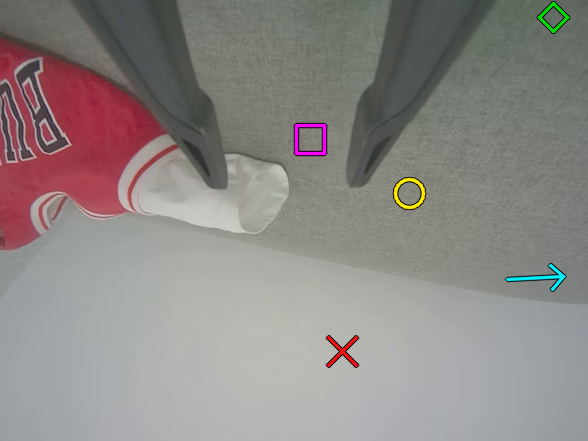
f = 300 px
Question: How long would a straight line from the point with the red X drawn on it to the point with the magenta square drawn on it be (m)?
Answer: 0.376 meters

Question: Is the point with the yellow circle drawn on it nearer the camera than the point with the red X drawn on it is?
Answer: Yep

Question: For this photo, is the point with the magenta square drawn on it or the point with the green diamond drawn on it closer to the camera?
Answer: The point with the green diamond drawn on it

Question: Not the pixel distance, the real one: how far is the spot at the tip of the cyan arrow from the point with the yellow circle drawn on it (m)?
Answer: 0.191 meters

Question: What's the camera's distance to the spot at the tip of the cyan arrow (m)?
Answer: 0.287 meters

